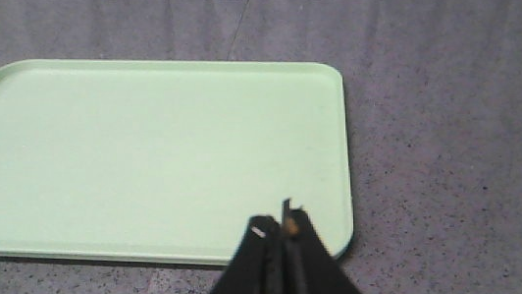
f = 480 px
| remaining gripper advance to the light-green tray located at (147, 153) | 28 centimeters |
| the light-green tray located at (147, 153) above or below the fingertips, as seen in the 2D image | Above |
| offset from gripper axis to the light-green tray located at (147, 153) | Left: 11 centimeters, then down: 10 centimeters |
